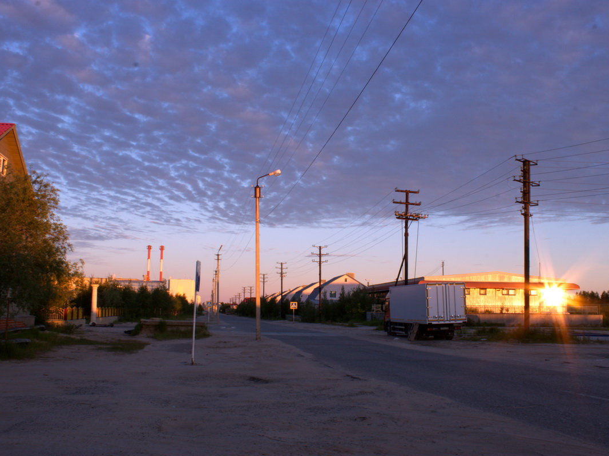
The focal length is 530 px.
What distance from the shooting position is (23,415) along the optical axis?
25.4 ft

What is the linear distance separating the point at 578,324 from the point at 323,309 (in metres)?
34.2

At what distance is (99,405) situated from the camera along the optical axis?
871 centimetres

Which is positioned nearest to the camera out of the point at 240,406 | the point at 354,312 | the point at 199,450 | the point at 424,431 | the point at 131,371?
the point at 199,450

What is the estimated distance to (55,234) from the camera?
59.0 feet

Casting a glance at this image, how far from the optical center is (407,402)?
966 centimetres

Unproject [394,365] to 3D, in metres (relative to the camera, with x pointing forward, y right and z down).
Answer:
(16.36, 2.80, 4.28)

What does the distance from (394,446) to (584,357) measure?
54.4 feet

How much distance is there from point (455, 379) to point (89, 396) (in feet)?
27.5

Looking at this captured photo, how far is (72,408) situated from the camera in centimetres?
833

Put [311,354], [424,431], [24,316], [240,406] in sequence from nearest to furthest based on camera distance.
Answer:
[424,431], [240,406], [311,354], [24,316]

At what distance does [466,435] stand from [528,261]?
80.8ft

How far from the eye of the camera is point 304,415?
829 cm

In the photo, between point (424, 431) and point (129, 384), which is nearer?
point (424, 431)

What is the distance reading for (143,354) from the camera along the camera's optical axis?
18.9m

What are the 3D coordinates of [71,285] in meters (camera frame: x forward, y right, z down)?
(28.74, -12.63, 3.11)

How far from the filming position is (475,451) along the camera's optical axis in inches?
246

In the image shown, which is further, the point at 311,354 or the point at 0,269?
the point at 311,354

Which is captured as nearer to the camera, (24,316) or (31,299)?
(31,299)

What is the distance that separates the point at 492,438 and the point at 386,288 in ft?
228

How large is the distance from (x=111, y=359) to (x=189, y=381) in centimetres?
587

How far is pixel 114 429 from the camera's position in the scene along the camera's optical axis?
699 centimetres

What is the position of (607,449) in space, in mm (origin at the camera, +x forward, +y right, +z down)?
(6430, 3713, 2722)
